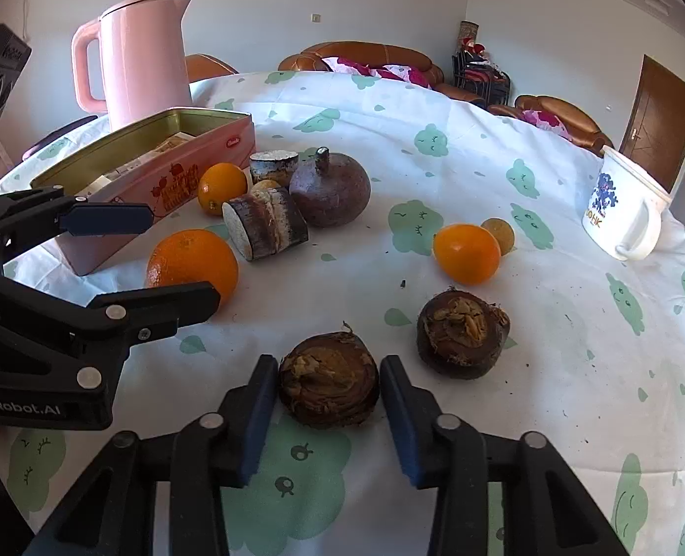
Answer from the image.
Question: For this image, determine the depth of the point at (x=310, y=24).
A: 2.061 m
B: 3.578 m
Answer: A: 2.061 m

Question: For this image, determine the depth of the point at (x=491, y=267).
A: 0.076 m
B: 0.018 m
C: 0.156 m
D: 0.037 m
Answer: C: 0.156 m

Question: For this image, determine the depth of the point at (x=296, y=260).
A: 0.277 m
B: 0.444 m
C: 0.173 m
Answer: C: 0.173 m

